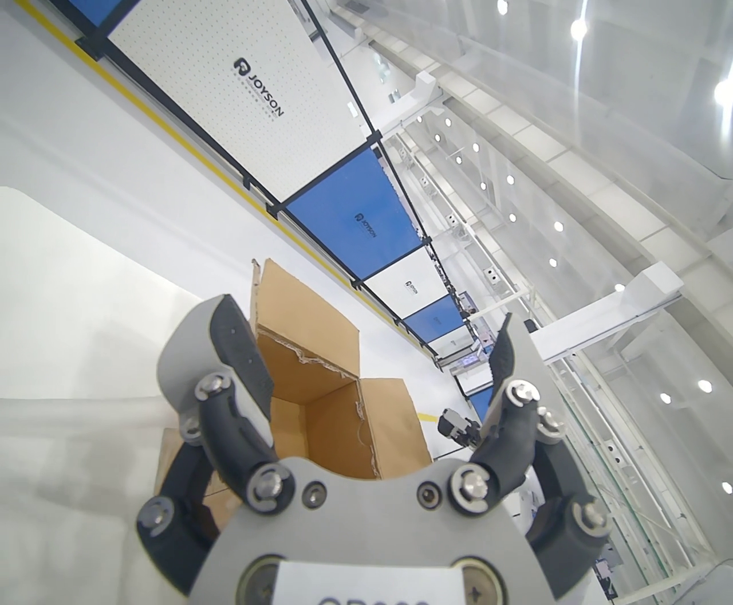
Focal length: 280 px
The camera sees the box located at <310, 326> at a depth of 50.9 centimetres.
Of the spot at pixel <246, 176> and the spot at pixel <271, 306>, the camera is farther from the spot at pixel <246, 176>.
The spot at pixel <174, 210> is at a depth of 142.0 centimetres.
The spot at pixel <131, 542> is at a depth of 27.3 centimetres.
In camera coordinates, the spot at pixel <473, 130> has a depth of 621.8 centimetres.
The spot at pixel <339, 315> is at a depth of 61.4 centimetres.
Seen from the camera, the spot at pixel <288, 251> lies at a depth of 235.7 centimetres.
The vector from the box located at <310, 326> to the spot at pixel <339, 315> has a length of 11.3 centimetres.
